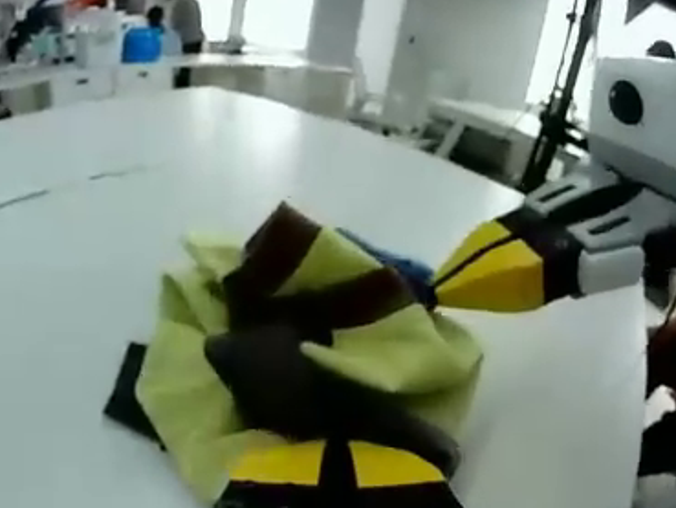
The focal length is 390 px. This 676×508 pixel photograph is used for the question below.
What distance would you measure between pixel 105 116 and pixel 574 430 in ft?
2.85

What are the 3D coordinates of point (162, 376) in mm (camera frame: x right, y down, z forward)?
(-79, 54, 155)

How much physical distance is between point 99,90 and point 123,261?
2.16 meters

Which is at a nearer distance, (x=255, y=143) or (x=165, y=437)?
(x=165, y=437)

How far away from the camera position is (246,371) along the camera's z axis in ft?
0.41

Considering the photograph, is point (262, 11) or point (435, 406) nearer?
point (435, 406)

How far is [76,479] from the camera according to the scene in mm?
118

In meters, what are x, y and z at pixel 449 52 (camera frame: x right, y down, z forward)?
(1.387, -2.525, 4.255)

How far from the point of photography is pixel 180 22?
3577mm

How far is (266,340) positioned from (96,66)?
243.7 centimetres

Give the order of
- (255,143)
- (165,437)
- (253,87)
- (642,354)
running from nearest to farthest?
(165,437) < (642,354) < (255,143) < (253,87)

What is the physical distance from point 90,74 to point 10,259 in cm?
211.9

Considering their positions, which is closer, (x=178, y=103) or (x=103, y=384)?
(x=103, y=384)

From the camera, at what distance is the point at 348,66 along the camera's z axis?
396.4cm

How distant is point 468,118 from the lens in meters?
1.99

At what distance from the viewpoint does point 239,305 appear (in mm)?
154

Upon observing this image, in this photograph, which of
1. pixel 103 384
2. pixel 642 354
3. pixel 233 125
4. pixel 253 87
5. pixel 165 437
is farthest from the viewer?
pixel 253 87

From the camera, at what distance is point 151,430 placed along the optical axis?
0.15 metres

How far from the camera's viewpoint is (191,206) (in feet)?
1.17

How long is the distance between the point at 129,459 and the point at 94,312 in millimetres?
110

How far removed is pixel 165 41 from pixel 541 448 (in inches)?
157.53

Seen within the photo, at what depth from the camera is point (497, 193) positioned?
0.57m

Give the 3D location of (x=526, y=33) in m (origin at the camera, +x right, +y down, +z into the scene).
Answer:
(2.207, -2.615, 3.657)
